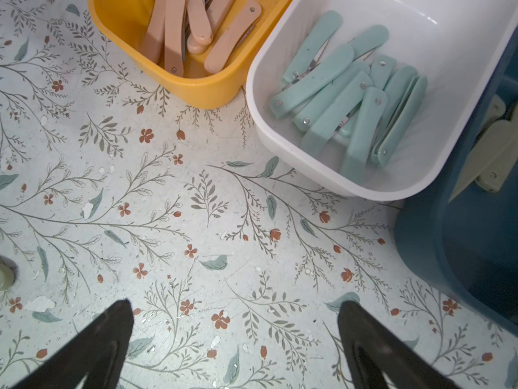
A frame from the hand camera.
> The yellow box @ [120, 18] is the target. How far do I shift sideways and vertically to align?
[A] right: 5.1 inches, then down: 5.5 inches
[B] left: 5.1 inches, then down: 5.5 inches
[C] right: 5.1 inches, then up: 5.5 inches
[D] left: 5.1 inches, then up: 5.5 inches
D
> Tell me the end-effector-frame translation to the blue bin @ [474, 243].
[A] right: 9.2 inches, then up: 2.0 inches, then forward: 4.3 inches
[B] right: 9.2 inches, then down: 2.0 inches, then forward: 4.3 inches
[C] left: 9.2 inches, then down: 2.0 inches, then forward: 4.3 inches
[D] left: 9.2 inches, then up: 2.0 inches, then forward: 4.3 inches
B
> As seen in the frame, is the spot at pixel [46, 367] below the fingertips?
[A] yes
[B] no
A
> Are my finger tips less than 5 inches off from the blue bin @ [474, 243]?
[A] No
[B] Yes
A
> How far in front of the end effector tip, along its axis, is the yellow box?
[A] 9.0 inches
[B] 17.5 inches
A
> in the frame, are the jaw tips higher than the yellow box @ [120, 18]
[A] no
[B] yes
A
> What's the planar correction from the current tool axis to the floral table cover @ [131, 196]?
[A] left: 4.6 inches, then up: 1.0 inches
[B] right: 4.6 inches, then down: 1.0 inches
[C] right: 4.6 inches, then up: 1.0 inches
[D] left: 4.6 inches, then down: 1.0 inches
D
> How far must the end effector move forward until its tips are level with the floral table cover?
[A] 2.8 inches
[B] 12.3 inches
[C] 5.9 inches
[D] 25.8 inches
C
